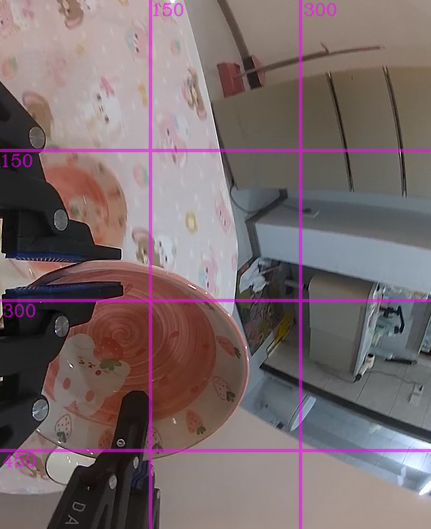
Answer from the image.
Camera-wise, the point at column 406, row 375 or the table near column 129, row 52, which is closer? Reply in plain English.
Of the point at column 406, row 375 and the table near column 129, row 52, the shallower in depth is the table near column 129, row 52.

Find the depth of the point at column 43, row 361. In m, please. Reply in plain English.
The camera is separated from the point at column 43, row 361 by 0.06 metres.

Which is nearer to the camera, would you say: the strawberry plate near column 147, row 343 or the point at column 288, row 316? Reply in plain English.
Of the strawberry plate near column 147, row 343 and the point at column 288, row 316, the one in front from the camera's view is the strawberry plate near column 147, row 343.

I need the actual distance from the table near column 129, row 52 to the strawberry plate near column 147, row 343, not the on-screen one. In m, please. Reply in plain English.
The table near column 129, row 52 and the strawberry plate near column 147, row 343 sit about 0.38 metres from each other.

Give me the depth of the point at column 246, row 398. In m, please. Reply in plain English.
The distance between the camera and the point at column 246, row 398 comes out to 2.20 metres.

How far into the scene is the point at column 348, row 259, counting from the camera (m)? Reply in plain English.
The point at column 348, row 259 sits 1.31 metres from the camera.

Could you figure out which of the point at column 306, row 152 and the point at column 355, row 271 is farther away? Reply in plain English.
Comparing the point at column 355, row 271 and the point at column 306, row 152, the more distant object is the point at column 355, row 271.

